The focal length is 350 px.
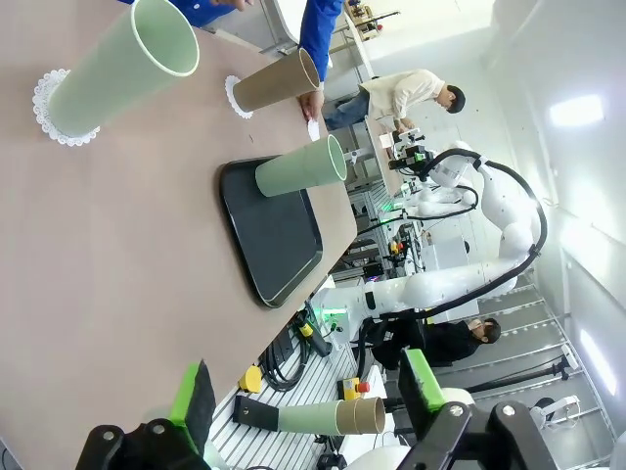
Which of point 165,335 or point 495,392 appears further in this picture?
point 495,392

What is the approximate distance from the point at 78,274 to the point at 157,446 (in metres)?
0.281

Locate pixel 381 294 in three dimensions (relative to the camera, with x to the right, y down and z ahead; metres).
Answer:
(0.222, 0.170, 1.087)

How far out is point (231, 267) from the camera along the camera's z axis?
0.536m

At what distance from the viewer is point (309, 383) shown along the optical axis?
38.16 inches

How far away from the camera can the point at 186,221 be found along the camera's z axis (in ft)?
1.518

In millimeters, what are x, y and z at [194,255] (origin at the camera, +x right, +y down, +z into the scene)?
(-158, 21, 463)

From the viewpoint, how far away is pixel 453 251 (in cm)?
257.0

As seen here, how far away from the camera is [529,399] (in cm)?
284.6

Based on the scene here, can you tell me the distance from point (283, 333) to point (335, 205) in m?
0.424

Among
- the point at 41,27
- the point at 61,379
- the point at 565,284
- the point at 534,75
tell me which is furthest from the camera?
the point at 565,284

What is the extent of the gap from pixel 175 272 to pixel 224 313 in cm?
10.6

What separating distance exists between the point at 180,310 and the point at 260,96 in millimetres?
432

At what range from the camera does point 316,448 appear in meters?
0.878

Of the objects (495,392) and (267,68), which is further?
(495,392)

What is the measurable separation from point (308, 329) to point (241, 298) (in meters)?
0.458

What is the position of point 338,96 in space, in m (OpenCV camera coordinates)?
(0.341, -1.749, 4.094)

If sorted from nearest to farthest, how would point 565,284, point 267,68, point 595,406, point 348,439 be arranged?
point 267,68
point 348,439
point 595,406
point 565,284

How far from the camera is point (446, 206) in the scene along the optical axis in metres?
2.438

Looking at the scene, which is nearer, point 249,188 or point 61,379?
point 61,379

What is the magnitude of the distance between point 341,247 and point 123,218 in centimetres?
74.7

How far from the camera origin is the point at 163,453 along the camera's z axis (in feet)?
0.264

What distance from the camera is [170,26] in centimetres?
27.7
